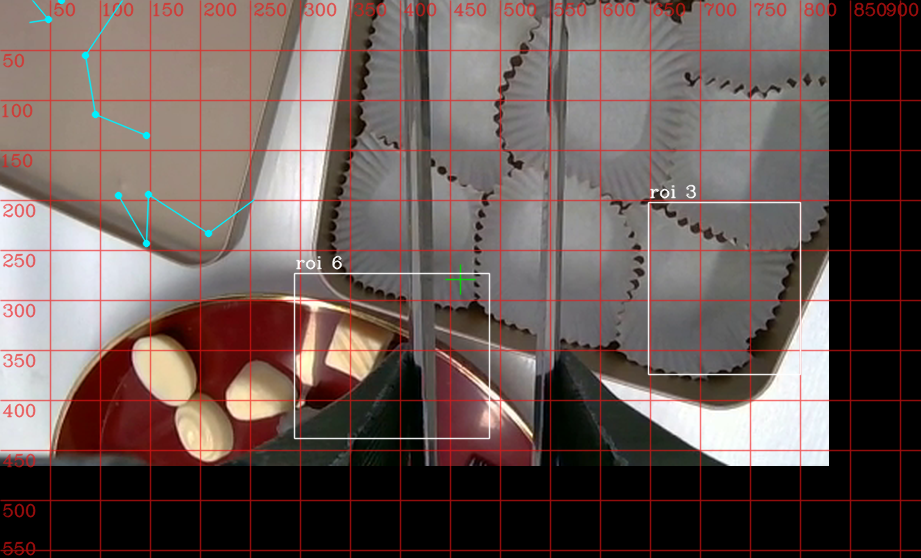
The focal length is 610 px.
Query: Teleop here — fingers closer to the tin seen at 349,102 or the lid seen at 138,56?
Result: The tin.
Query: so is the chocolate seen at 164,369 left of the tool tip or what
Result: Yep.
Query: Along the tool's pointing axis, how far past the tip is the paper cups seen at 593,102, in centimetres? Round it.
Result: 14 cm.
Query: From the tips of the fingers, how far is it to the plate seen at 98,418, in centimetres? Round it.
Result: 29 cm.
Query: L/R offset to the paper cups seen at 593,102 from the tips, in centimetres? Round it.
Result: Right: 4 cm.
